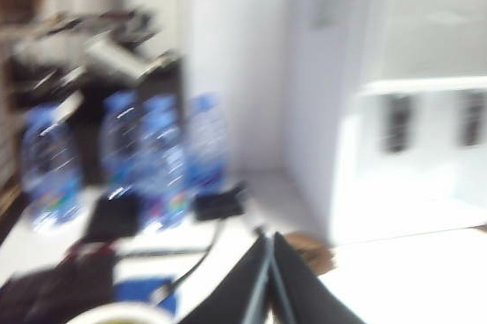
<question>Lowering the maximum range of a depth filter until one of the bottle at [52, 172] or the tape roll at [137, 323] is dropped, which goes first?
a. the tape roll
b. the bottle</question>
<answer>b. the bottle</answer>
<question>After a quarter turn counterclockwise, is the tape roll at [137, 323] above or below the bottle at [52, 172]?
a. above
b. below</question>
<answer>a. above</answer>
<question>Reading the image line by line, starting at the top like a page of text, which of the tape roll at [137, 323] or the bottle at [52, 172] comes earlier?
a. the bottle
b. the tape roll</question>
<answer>a. the bottle</answer>
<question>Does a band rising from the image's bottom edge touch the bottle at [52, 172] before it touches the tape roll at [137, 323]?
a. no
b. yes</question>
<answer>a. no</answer>
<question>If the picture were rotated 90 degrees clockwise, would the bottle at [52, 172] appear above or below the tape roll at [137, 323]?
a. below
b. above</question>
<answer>b. above</answer>
